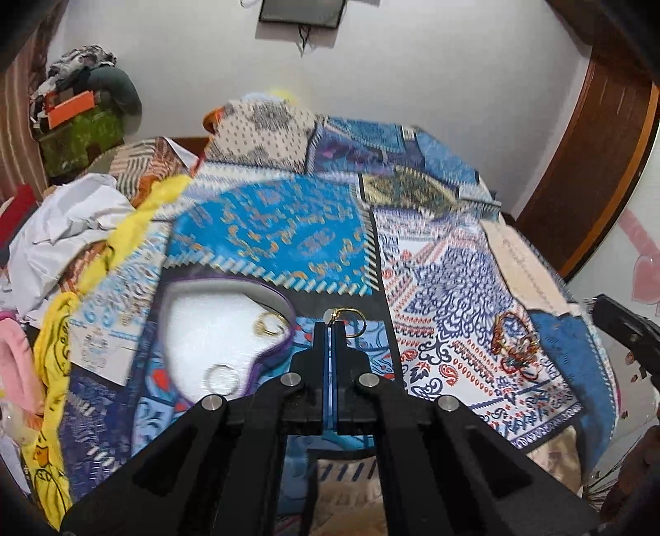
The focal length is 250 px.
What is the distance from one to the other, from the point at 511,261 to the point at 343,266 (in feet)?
0.889

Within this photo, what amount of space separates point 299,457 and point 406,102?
1589 mm

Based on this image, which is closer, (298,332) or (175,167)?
(298,332)

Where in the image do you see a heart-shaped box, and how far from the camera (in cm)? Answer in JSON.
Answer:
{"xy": [206, 330], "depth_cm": 15.7}

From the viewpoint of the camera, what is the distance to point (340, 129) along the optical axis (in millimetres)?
628

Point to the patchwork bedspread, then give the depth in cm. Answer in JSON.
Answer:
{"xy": [446, 264], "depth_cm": 25.2}

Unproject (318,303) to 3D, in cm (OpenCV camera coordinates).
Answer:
(-1.1, 3.3, 22.5)

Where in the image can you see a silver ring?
[223,378]

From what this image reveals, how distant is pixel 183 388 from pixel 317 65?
4.739ft

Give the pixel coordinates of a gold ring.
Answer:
(351, 323)

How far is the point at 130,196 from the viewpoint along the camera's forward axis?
1.895 ft

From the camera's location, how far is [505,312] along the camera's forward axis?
20.4cm

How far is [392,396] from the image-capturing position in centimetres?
7.1

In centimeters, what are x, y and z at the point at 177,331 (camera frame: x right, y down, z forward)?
(-10.6, 4.5, 14.7)

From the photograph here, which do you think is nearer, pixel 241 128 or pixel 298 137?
pixel 241 128

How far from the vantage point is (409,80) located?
3.606ft

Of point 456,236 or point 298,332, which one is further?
point 456,236

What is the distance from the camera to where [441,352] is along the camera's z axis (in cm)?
16.4

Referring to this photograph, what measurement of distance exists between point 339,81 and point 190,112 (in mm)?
858

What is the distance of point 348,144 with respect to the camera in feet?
1.938

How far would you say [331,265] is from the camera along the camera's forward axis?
0.836 feet
